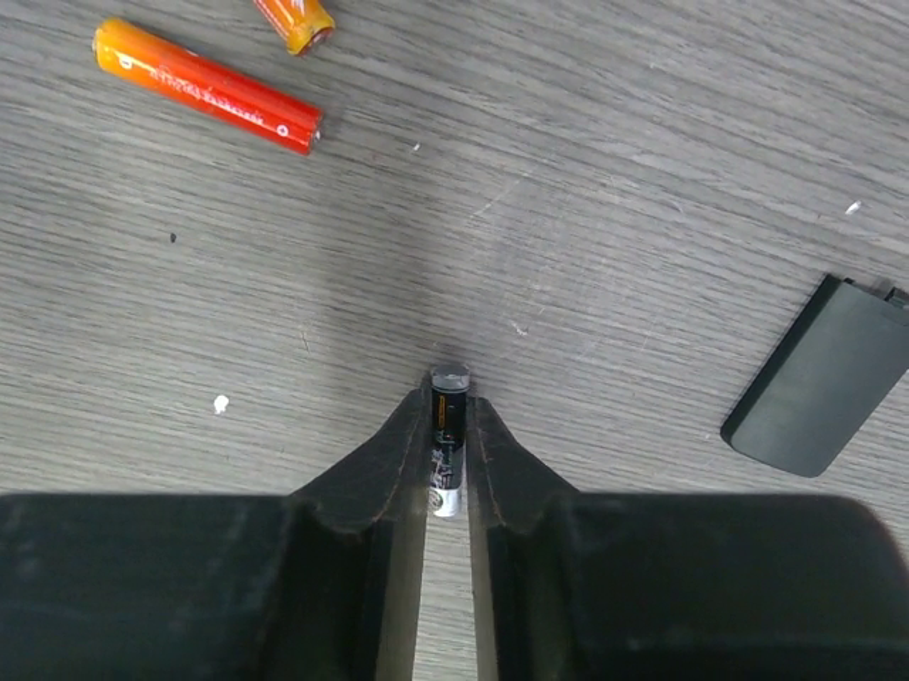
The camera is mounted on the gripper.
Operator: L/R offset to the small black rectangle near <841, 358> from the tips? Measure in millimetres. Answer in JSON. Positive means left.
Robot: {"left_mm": -111}
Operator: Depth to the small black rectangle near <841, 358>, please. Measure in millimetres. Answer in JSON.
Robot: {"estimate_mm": 155}
